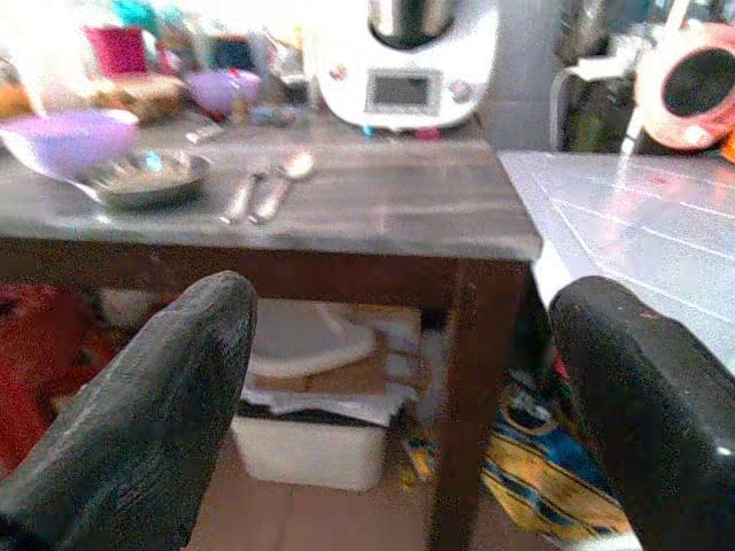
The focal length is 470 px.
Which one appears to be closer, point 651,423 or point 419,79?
point 651,423

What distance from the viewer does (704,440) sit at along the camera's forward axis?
0.191ft

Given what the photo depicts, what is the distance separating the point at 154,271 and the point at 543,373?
0.66 m

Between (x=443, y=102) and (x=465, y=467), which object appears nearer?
(x=465, y=467)

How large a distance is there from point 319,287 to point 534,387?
0.56 metres

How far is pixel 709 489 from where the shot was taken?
0.06m

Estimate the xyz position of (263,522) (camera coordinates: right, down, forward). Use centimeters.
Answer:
(-20.8, 50.6, 92.1)

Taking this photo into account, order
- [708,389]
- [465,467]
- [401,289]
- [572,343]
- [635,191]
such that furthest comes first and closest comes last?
[465,467] > [635,191] > [401,289] > [572,343] > [708,389]

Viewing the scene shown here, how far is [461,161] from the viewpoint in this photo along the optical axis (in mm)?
628

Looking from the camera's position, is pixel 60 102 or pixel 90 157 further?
pixel 60 102

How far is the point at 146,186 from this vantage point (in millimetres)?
521

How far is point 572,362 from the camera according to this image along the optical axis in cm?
9.3

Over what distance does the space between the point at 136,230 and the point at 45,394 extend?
22.13 inches

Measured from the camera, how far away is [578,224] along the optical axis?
44.4 cm

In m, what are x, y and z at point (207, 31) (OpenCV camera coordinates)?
(-0.336, -0.497, 0.970)

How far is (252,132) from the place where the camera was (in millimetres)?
766

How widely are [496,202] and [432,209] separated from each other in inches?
2.88

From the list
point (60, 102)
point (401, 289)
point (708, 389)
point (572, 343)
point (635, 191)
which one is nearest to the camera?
point (708, 389)

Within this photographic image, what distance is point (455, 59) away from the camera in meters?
0.75

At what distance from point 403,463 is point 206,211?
30.78 inches

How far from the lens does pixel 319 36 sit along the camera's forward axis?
0.79 m

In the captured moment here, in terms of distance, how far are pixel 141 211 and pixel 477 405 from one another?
0.42 m

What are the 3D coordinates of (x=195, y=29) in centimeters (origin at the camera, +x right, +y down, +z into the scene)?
(-36.1, -50.3, 97.1)
